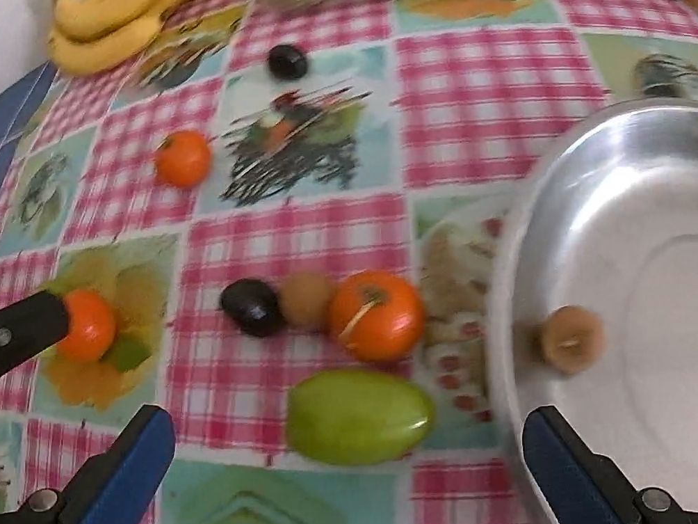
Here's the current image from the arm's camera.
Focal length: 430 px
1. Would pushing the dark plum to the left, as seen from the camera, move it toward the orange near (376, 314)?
no
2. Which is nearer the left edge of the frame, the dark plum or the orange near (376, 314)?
the dark plum
